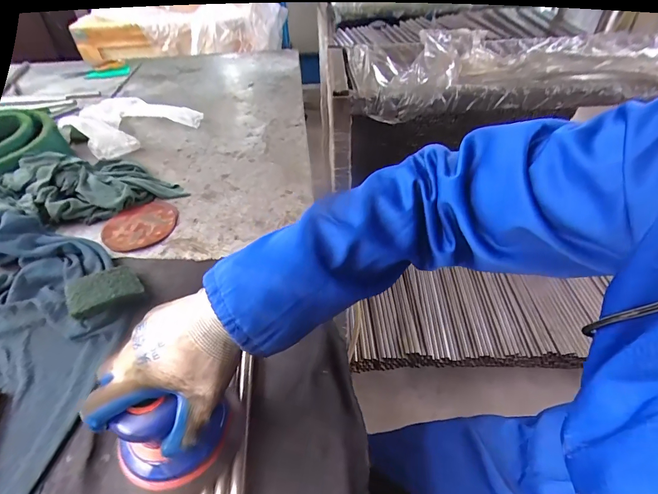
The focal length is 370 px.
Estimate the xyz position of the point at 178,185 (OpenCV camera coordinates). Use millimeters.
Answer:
(-288, -118, 699)

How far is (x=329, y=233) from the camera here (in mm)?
318

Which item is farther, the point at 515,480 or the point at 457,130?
the point at 457,130

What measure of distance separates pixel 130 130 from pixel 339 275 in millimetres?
822

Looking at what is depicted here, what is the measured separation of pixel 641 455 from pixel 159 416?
1.086ft

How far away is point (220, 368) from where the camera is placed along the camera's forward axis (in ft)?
0.978

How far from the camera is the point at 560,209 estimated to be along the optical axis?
270 mm

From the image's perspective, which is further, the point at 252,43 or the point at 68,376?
the point at 252,43

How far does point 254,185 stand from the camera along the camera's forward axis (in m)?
0.697

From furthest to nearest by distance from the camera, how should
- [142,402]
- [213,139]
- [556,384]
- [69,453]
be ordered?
[556,384] → [213,139] → [69,453] → [142,402]

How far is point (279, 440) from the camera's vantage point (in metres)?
0.367

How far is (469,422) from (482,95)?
0.483 meters

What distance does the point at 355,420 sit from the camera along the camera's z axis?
386 millimetres

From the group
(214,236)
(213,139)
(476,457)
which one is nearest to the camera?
(476,457)

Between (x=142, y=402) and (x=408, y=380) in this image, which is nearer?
(x=142, y=402)

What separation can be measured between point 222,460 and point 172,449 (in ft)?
0.233

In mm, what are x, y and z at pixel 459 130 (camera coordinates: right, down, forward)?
(212, -188, 593)

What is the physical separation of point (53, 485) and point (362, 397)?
0.811m

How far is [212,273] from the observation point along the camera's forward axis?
311 millimetres

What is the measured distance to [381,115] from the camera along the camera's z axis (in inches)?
21.59

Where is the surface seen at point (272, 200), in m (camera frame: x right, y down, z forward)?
(-0.105, -0.086, 0.674)

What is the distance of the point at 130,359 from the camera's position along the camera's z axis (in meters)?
0.289

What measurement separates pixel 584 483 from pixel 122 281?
533mm
